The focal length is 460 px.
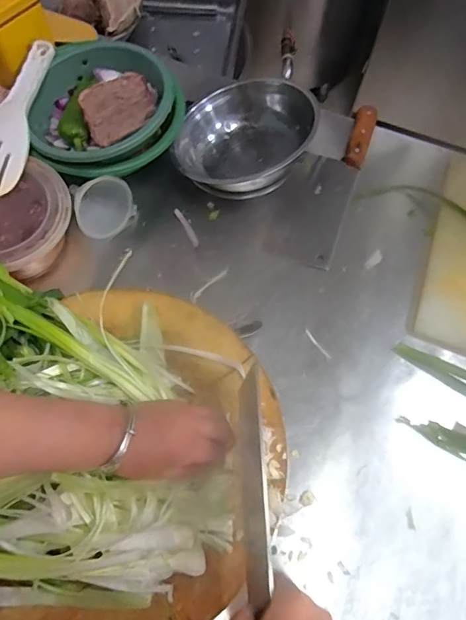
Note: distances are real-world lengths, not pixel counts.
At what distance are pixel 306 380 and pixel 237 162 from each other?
1.114 feet

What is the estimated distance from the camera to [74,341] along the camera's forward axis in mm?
461

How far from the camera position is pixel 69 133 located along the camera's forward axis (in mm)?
603

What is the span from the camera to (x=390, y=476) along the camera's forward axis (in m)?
0.529

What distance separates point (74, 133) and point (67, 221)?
0.408 ft

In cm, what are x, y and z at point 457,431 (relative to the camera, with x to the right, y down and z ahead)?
(26.3, 14.3, 53.7)

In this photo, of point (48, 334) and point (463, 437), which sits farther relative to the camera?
point (463, 437)

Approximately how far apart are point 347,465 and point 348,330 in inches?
6.70

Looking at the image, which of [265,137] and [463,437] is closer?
[463,437]

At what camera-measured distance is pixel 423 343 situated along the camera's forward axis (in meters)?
0.592

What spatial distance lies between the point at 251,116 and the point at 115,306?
353 millimetres

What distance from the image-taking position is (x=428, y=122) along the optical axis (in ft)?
5.941

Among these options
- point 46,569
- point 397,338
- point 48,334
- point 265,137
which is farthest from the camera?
point 265,137

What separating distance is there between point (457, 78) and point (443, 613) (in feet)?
5.966

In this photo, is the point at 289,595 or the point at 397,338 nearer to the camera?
the point at 289,595

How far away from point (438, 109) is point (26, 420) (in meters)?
1.921

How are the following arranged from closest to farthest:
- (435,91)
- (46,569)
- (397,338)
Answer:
(46,569) < (397,338) < (435,91)

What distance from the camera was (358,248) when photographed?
2.142 feet

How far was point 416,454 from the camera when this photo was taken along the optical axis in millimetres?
542

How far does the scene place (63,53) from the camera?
0.666m

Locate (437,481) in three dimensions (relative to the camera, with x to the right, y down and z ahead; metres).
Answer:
(0.237, 0.199, 0.533)

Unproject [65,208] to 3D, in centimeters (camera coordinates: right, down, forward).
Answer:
(-20.9, -12.7, 57.4)

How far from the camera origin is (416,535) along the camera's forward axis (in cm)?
50.6
